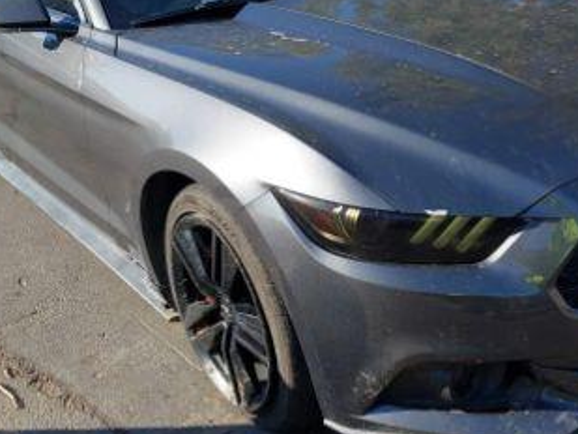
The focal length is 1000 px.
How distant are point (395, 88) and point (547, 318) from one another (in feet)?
2.63

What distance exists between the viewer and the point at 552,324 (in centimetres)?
246

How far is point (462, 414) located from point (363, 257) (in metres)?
0.49

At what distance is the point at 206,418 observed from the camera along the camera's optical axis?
3.43 meters

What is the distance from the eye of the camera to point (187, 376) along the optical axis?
3.68 metres

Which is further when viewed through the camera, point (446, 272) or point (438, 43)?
point (438, 43)

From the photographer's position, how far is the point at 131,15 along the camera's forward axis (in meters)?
3.69

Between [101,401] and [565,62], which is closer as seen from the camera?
[565,62]

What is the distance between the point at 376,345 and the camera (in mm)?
2630

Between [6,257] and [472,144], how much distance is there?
295cm

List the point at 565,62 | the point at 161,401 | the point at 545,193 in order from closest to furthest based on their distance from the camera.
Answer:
the point at 545,193
the point at 565,62
the point at 161,401

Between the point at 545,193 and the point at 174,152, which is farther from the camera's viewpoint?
the point at 174,152

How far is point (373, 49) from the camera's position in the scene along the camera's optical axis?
10.3ft

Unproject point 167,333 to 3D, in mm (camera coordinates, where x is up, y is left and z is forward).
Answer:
(-454, 474, 3992)

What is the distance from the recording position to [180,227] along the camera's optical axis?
128 inches

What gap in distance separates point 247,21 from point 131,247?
3.06ft

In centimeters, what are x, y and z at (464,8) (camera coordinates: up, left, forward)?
(73, -62, 342)

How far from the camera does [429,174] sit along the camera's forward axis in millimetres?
2522

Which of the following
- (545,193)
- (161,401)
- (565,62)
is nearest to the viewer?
(545,193)

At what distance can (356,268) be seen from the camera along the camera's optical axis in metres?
2.58

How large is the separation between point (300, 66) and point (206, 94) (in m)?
0.30

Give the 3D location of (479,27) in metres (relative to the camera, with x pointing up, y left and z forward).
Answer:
(0.62, -0.63, 3.22)

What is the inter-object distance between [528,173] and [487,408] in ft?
2.06
